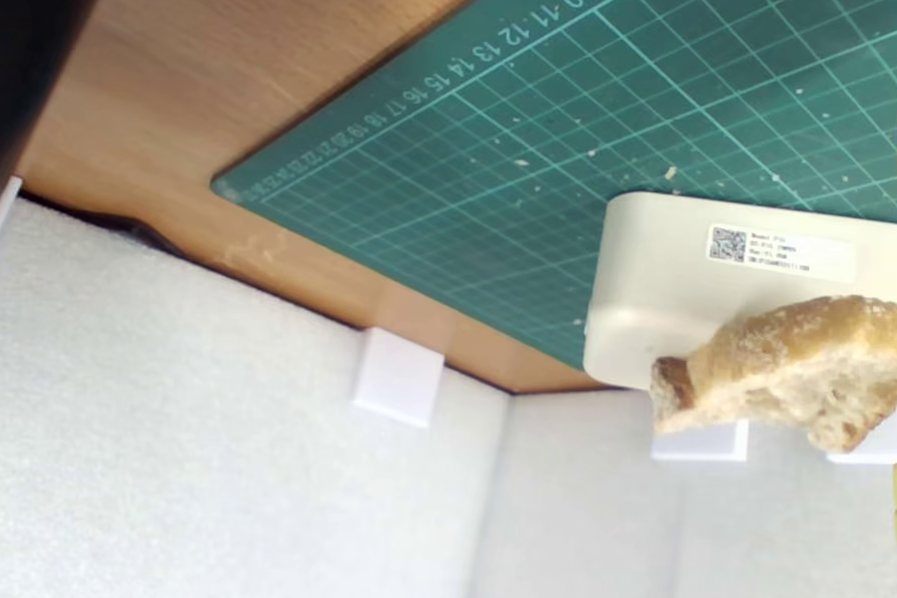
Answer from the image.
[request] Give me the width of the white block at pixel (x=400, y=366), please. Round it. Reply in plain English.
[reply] Just about 0.07 m.
